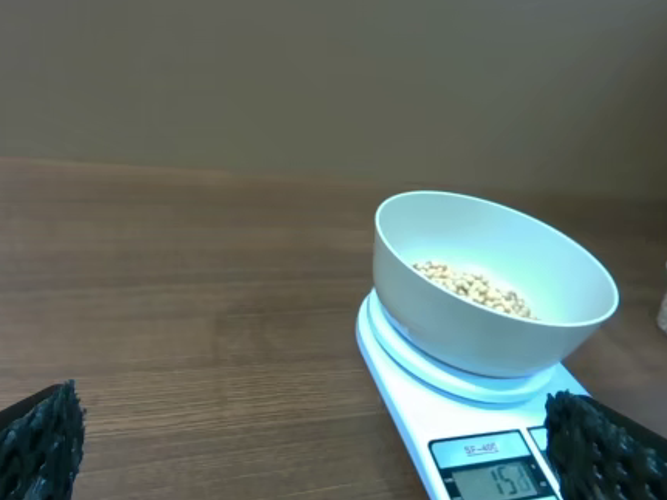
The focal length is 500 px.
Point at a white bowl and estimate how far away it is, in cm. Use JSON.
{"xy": [448, 228], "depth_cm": 41.9}
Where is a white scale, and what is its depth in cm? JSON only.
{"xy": [469, 417], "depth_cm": 31.2}
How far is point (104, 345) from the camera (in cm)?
33.1
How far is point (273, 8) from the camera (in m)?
0.54
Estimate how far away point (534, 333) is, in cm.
27.8
